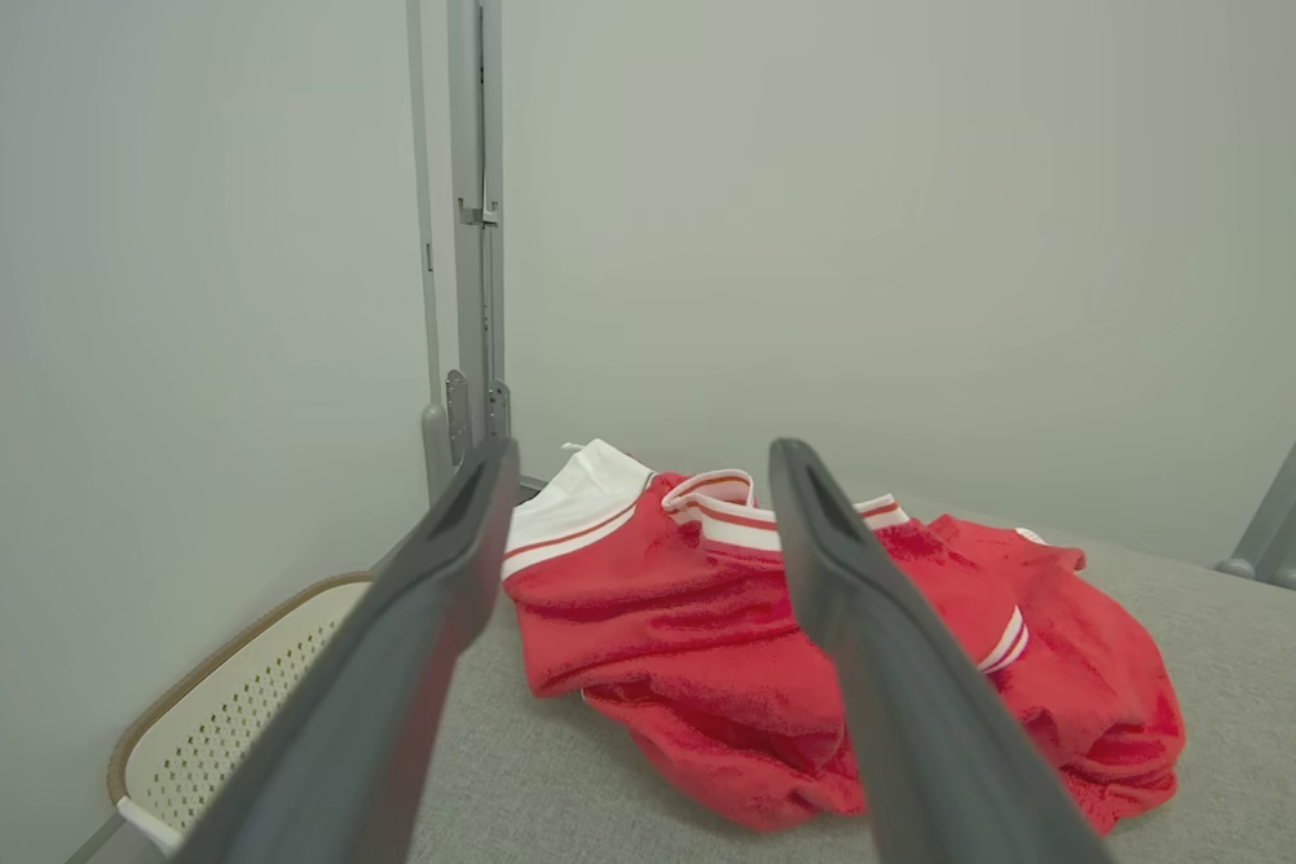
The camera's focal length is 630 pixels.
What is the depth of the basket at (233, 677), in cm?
53.2
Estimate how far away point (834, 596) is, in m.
0.079
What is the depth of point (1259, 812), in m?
0.265
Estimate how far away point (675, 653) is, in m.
0.270
